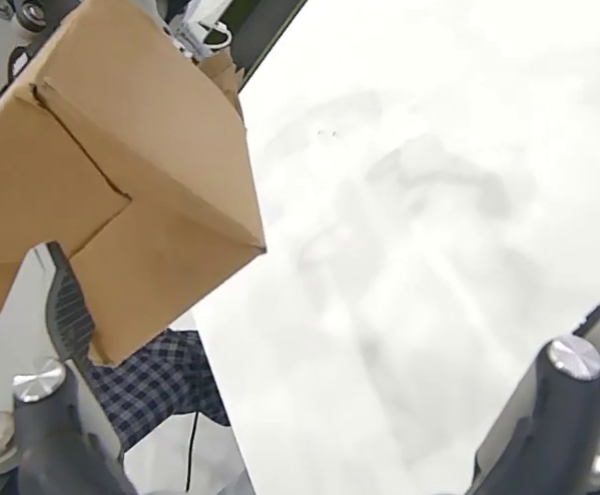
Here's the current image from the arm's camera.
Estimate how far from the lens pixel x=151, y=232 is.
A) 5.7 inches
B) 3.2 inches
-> A
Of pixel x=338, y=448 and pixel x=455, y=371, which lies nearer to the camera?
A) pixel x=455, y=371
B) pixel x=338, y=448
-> A
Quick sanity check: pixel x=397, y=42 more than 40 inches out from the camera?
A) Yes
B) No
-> B
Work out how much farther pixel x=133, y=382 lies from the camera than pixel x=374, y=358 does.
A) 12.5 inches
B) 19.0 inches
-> A
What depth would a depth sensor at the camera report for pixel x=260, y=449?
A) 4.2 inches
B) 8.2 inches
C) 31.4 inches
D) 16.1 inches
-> D
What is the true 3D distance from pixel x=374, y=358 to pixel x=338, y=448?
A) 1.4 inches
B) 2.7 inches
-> B
